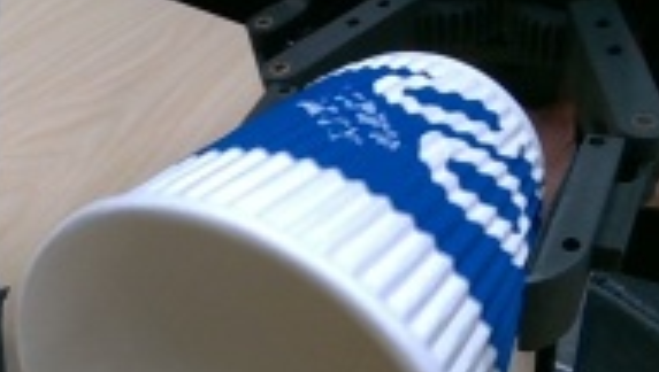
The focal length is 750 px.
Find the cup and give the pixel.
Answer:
(315, 356)

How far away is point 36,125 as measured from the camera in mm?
369

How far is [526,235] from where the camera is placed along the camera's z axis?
0.129 m

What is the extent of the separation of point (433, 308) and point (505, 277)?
1.04 inches

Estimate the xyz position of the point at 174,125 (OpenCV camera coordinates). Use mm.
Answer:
(-87, -33, 413)

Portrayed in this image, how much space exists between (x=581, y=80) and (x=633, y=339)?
110 mm

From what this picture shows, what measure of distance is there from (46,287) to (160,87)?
375mm

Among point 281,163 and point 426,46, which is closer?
point 281,163

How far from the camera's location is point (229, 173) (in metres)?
0.095

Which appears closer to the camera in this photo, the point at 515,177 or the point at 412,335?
the point at 412,335

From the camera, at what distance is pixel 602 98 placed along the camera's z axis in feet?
0.540

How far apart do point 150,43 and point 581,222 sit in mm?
415

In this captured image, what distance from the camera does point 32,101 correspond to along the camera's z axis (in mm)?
389

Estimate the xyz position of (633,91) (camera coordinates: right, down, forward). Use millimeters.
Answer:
(60, -18, 164)

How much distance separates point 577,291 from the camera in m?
0.138

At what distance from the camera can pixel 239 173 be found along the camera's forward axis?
95mm

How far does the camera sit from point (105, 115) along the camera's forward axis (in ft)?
1.313

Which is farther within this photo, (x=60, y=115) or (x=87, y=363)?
(x=60, y=115)
